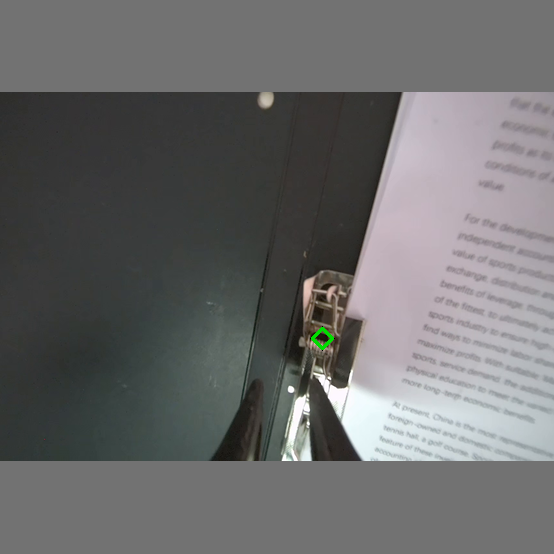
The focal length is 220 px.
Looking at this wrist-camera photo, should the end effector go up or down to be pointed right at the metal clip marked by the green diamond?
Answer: up
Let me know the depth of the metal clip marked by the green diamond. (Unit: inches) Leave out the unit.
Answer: 4
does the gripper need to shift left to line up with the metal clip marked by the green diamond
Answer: no
